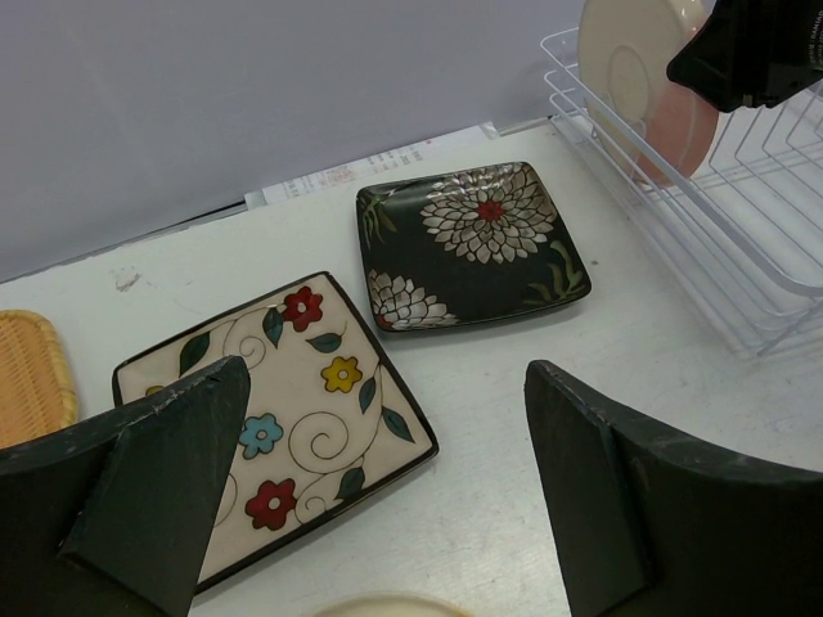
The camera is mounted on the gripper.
Prompt: How far must you still advance to be level with the round cream plate at x=630, y=39 (centimeters)? Leave out the unit.
Response: 38.6

Prompt: Does the round cream plate at x=630, y=39 sit on the left-hand side of the gripper in this picture? Answer yes or no.
Response: No.

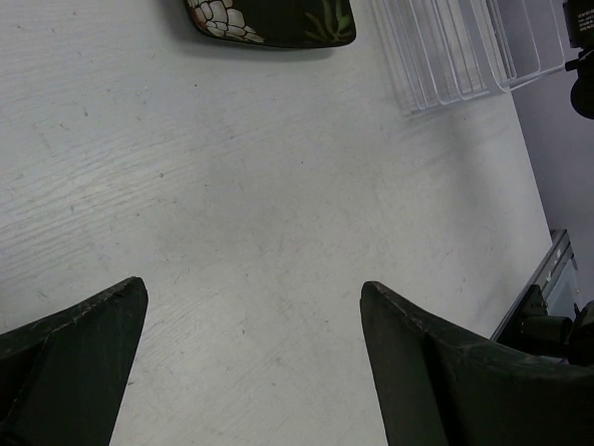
Prompt: How far must you still advance to be level with the square black floral plate at x=291, y=24 (centimeters)? Leave out the unit.
Response: 30.6

Prompt: Does the square black floral plate at x=291, y=24 sit on the left-hand side of the gripper in this picture? Answer yes or no.
Response: No.

